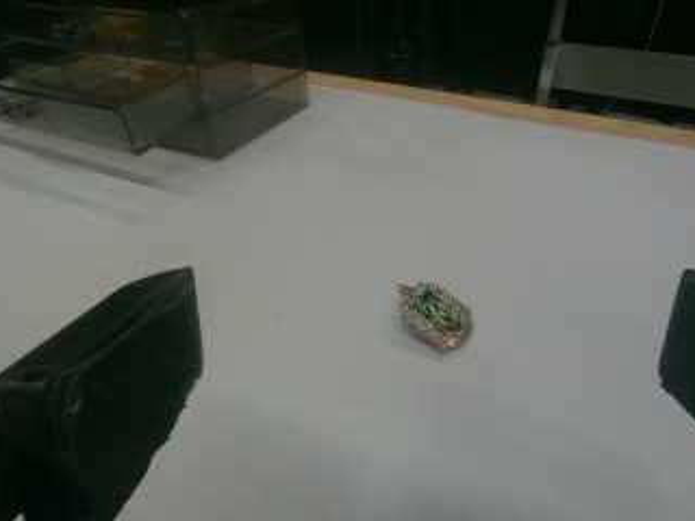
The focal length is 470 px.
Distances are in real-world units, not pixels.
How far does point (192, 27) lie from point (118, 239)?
0.488 ft

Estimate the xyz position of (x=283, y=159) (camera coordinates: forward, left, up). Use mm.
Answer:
(374, 49, 79)

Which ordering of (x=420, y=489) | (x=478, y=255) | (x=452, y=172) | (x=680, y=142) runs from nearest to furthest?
1. (x=420, y=489)
2. (x=478, y=255)
3. (x=452, y=172)
4. (x=680, y=142)

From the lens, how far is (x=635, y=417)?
18.1 cm

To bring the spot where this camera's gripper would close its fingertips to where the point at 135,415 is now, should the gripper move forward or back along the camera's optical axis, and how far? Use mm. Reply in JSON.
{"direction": "back", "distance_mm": 41}

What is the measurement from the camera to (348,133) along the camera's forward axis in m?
0.408

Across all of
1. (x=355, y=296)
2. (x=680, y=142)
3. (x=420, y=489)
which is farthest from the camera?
(x=680, y=142)

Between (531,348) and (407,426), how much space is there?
7.1cm

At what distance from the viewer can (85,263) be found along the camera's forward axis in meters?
0.281

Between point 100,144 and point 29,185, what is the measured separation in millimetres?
80

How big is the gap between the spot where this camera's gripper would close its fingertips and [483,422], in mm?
100

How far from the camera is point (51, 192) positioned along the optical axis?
351mm

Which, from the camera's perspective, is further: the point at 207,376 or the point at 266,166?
the point at 266,166

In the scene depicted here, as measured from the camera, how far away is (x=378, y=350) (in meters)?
0.217

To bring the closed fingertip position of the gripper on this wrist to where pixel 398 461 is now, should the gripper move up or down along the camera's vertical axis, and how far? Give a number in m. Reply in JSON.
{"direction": "down", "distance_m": 0.068}

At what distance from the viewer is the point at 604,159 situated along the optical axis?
0.356m

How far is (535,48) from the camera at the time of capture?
5.110 feet

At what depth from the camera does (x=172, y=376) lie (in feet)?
0.262

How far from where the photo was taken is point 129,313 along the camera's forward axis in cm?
7.3

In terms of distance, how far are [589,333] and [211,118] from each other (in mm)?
291

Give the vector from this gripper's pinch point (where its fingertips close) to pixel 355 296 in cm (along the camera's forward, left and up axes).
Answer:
(13.6, 1.3, -1.2)

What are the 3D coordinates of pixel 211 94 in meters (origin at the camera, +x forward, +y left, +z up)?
(0.348, 0.097, 0.120)

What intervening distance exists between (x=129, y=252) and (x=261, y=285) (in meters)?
0.090

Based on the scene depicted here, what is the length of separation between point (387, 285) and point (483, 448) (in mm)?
101

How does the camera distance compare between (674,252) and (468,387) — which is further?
(674,252)

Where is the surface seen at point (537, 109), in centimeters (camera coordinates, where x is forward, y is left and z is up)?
(48.1, -20.0, 15.9)
